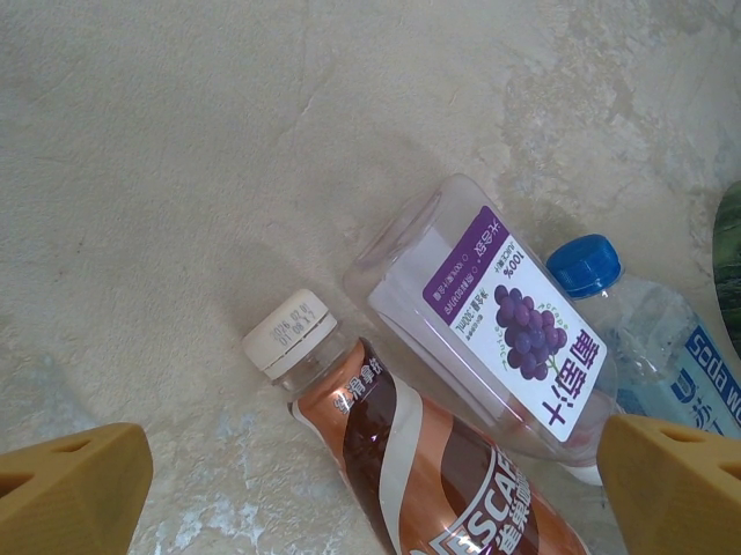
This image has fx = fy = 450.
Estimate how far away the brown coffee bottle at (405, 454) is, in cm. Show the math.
Actual span ~ 4.4 cm
Opposite edges: (357, 497), (451, 414)
Span in pixels = sqrt((451 - 357)**2 + (497 - 414)**2) = 125 px
Depth = focal length * actual span / span in pixels = 450 * 4.4 / 125 = 15.8 cm
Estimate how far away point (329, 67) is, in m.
0.207
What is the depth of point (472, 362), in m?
0.173
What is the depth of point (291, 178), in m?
0.191
